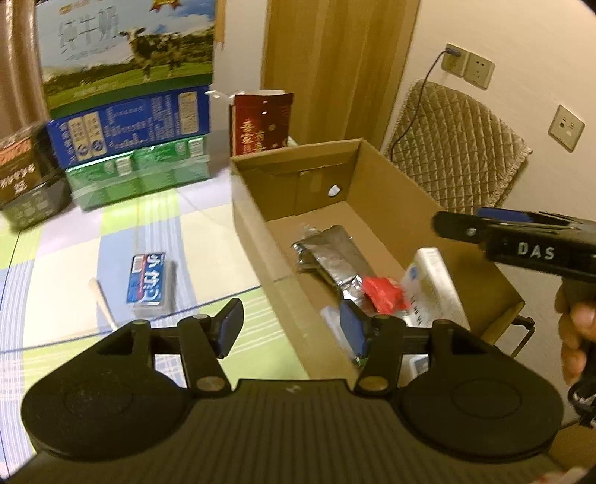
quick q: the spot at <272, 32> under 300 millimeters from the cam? No.
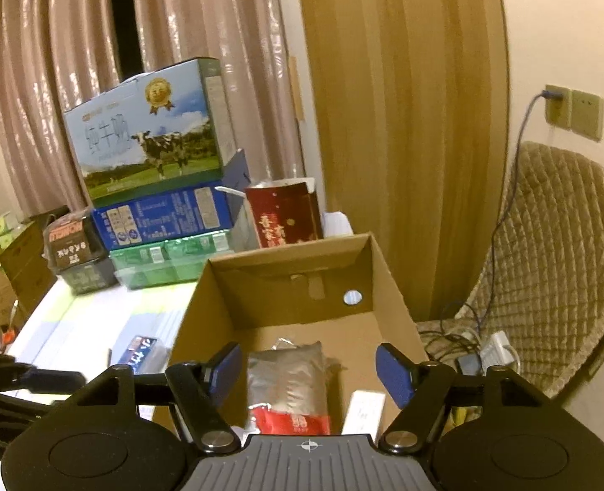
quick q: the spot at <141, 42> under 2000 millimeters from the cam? Yes.
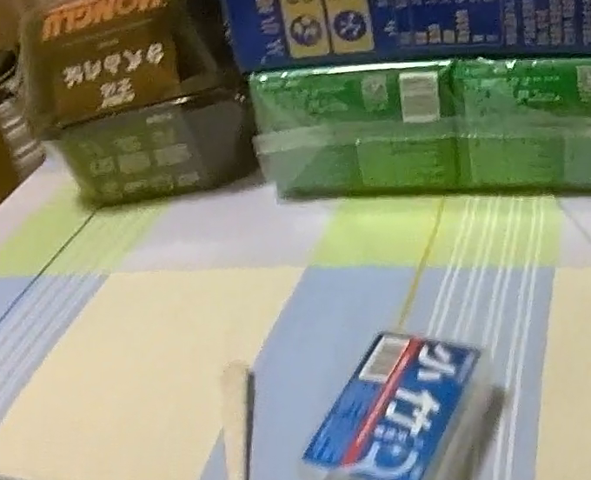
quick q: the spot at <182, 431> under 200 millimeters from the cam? No.
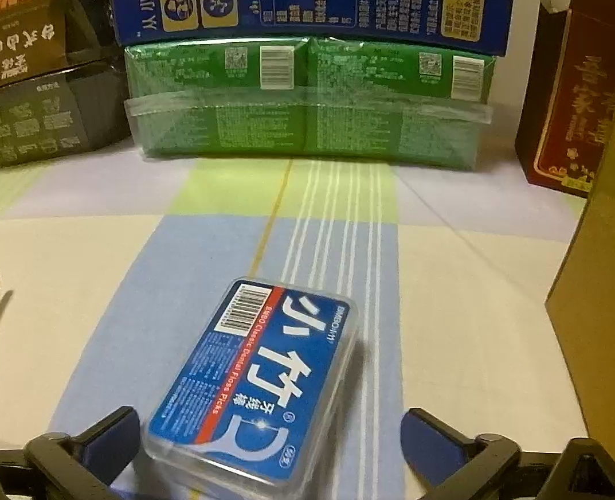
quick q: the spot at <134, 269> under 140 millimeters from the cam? No.
